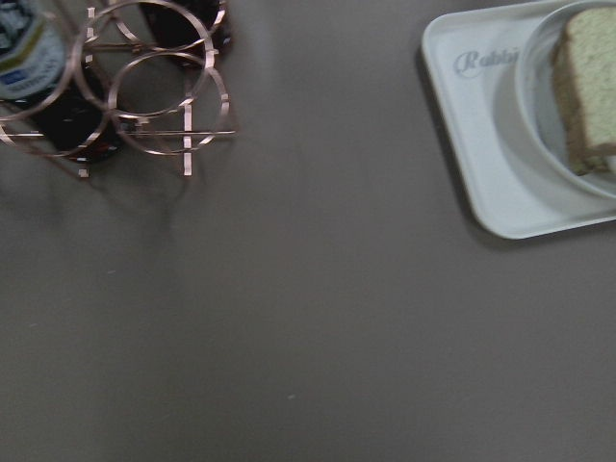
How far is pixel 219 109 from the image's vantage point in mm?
404

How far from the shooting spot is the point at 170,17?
1.155ft

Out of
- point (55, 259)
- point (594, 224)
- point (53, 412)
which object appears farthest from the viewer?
point (594, 224)

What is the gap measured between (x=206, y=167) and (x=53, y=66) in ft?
0.468

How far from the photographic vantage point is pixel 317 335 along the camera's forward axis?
368 millimetres

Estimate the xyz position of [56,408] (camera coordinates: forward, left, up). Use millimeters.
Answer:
(347, 196, -136)

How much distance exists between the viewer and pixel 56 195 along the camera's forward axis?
0.381 metres

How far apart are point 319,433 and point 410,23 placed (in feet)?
1.248

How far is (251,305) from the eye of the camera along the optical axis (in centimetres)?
37.0

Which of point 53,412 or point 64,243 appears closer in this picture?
point 53,412

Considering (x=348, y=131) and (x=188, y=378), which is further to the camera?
(x=348, y=131)

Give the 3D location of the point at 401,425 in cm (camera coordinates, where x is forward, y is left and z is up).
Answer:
(35.6, -7.4, -15.3)

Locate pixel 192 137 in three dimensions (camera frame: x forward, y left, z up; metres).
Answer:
(0.396, 0.102, 0.085)

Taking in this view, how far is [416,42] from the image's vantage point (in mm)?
429

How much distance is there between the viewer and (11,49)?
24.7 centimetres

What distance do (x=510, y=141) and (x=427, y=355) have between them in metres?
0.210

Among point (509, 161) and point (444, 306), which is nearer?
point (444, 306)

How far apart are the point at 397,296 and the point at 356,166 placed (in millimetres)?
119

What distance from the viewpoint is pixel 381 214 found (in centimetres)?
39.2

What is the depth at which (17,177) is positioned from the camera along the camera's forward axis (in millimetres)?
382

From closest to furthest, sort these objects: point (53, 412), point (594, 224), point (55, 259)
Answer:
point (53, 412), point (55, 259), point (594, 224)

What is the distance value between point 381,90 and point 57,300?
1.098ft

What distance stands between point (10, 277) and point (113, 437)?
15.4cm
